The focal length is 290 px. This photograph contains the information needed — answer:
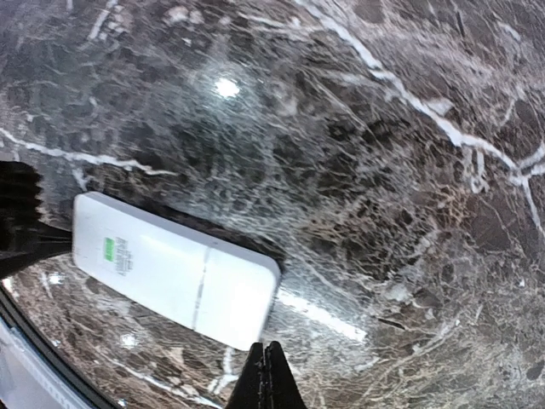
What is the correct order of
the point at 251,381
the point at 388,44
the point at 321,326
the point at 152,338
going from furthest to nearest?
the point at 152,338, the point at 321,326, the point at 388,44, the point at 251,381

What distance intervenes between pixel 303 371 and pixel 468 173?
0.145 metres

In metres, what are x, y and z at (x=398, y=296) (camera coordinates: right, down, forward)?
(0.070, 0.048, 0.136)

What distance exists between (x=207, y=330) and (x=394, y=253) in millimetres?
107

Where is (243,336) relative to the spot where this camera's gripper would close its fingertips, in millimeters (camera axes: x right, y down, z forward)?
(-12, 17, 51)

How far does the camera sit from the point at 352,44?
125mm

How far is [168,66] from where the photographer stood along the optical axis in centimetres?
15.2

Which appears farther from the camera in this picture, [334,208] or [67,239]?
[67,239]

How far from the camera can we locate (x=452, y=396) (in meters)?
0.134

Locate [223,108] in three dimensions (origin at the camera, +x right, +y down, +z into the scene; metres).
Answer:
(-0.021, -0.051, 0.147)

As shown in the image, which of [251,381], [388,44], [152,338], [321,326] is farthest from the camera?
[152,338]

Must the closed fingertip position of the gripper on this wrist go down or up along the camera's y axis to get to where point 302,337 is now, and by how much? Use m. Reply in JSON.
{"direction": "down", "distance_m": 0.024}

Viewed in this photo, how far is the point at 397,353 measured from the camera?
14.0 centimetres

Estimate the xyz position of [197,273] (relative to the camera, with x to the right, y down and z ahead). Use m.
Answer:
(-0.034, 0.035, 0.146)

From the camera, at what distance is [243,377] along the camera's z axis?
70 millimetres

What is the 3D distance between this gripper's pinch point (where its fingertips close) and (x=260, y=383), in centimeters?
2.6

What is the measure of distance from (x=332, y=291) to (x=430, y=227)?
60mm

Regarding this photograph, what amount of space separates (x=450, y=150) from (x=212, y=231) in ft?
0.431

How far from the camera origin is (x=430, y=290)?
0.131 metres

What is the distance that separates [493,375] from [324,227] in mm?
154

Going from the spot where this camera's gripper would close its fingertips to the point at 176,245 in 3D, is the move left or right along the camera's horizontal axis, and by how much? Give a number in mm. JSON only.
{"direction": "left", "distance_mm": 46}

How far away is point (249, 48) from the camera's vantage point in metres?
0.138

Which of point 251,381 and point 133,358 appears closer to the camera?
point 251,381

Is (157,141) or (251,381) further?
(157,141)

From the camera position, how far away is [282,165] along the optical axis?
143 millimetres

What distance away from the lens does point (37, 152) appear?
0.196 metres

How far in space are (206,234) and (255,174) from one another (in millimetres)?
42
